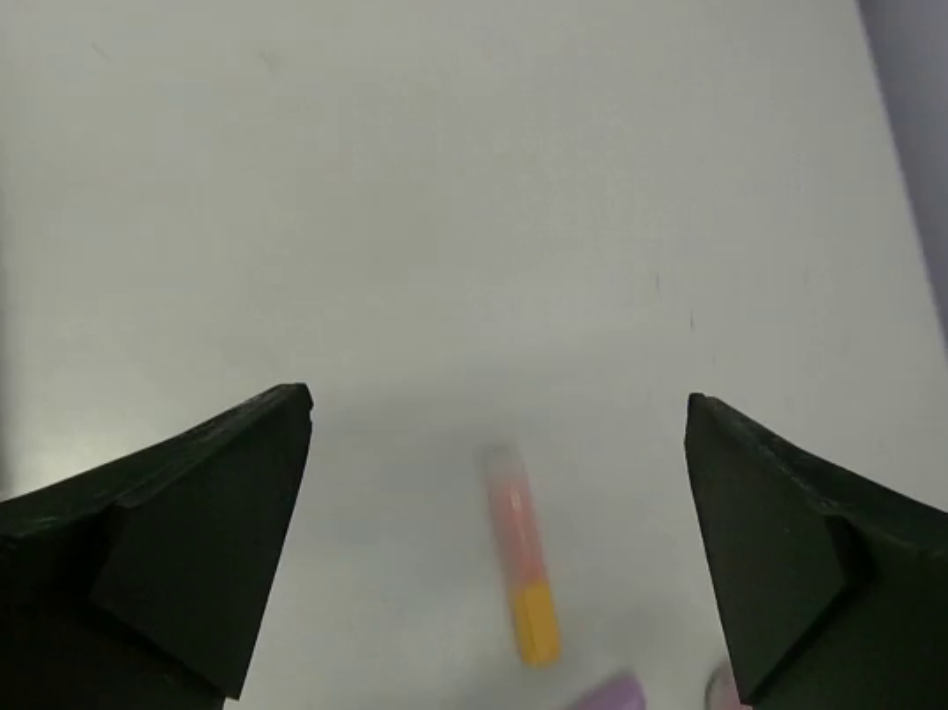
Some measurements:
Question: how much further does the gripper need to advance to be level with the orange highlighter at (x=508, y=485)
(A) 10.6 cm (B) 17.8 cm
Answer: (A)

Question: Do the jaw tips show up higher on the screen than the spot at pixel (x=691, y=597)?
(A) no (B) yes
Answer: (B)

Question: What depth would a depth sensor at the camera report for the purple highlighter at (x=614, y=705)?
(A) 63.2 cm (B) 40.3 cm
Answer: (B)

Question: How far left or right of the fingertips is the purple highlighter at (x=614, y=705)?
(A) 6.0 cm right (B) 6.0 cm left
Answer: (A)

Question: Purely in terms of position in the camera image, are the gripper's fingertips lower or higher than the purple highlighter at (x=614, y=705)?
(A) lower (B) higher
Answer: (B)

